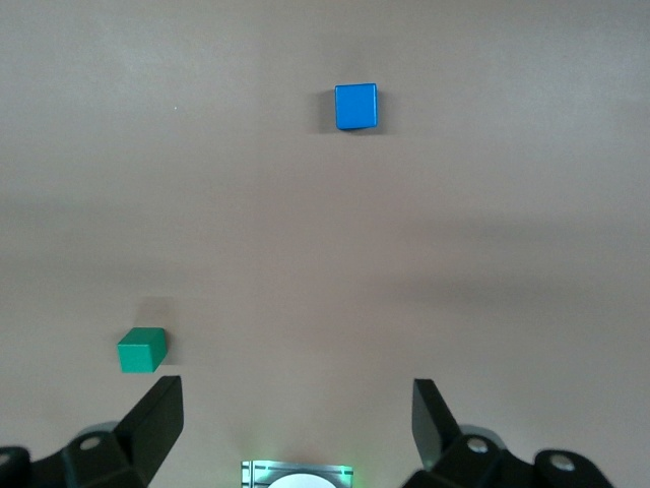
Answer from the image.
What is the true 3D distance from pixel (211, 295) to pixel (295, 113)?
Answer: 29.2 centimetres
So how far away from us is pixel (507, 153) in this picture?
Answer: 52.9 centimetres
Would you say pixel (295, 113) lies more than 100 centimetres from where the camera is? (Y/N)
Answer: N
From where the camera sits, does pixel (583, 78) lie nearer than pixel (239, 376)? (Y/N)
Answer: Y
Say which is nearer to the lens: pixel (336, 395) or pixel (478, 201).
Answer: pixel (478, 201)
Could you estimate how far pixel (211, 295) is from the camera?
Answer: 59.4 centimetres
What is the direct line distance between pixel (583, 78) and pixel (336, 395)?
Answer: 57.6 centimetres
